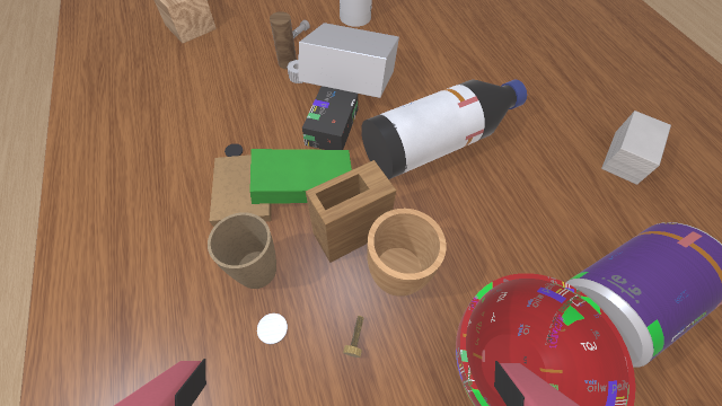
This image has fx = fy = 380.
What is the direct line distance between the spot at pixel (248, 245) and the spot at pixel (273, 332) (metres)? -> 0.079
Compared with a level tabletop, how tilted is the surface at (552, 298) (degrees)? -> 77
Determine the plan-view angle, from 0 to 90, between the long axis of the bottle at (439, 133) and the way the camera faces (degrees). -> 60
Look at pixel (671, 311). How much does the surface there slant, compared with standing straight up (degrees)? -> 64
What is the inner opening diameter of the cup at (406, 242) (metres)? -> 0.052
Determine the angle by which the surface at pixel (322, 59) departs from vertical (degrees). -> 20
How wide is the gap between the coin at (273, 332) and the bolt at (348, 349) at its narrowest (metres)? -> 0.051
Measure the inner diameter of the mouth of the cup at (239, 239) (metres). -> 0.043
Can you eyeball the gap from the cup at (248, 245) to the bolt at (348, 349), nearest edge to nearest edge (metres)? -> 0.082
